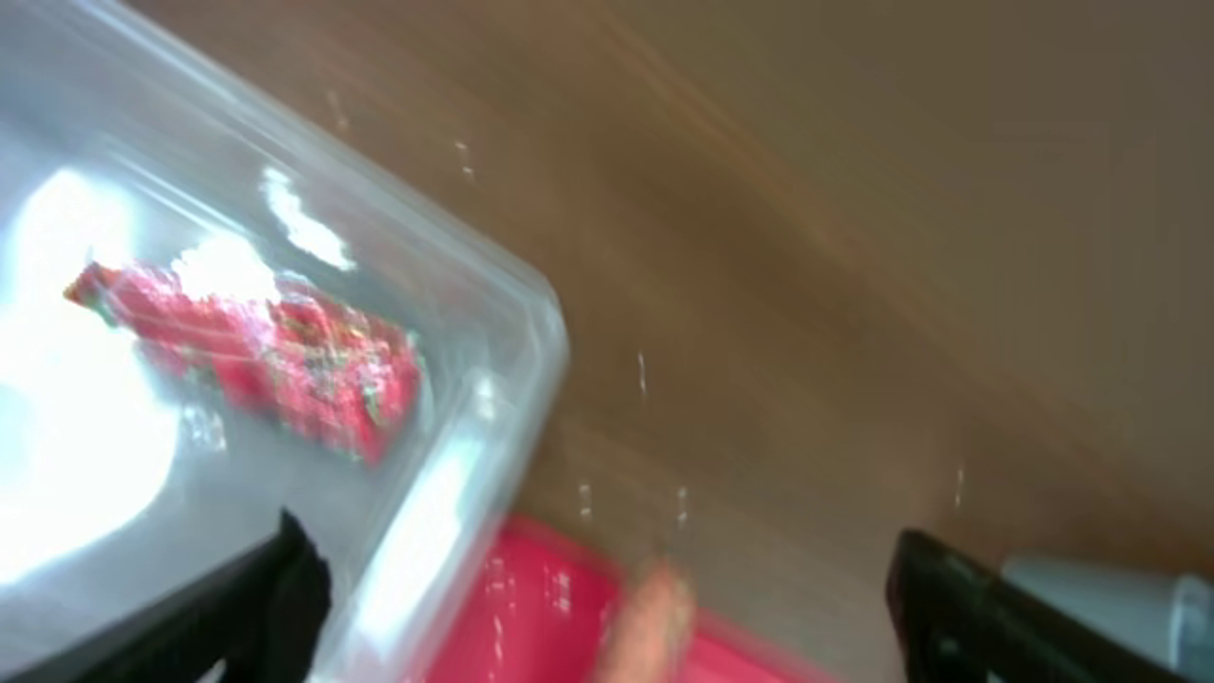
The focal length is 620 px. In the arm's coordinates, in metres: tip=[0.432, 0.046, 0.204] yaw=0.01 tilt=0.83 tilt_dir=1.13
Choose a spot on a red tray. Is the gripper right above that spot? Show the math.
Red tray: pixel (524, 636)
Spot straight below the gripper: (444, 535)
Error right in the image ≈ 0.060 m
Error up in the image ≈ -0.051 m
Image right, in the arm's axes = (cos(yaw), sin(yaw)) = (cos(0.01), sin(0.01)) = (1.000, 0.010)
Image up, in the arm's axes = (-sin(yaw), cos(yaw)) = (-0.010, 1.000)
Move = error right * image right + error up * image up = 0.060 * (1.000, 0.010) + (-0.051) * (-0.010, 1.000) = (0.061, -0.050) m
Goal = tip + move = (0.432, 0.046) + (0.061, -0.050) = (0.493, -0.004) m
Length of the move = sqrt(0.061^2 + (-0.050)^2) = 0.079 m
Lined up (within 0.02 m)? 0.079 >= 0.02, so no
